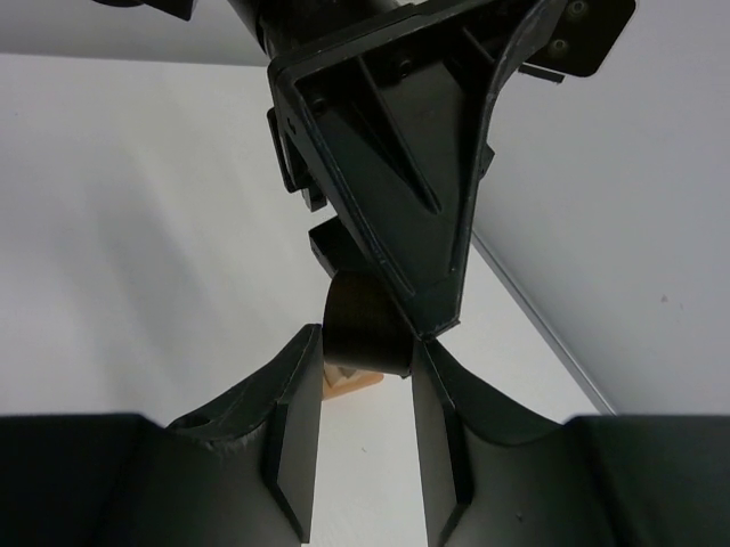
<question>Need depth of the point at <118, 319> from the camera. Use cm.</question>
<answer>Maybe 41.4 cm.</answer>
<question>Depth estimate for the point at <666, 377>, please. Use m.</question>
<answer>Maybe 0.595 m.</answer>
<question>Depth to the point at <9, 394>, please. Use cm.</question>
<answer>Roughly 34.6 cm from the viewpoint.</answer>
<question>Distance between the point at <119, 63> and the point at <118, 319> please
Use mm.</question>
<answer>Around 409 mm.</answer>
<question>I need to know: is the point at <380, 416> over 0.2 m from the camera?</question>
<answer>Yep.</answer>
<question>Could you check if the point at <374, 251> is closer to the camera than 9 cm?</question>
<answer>Nope.</answer>
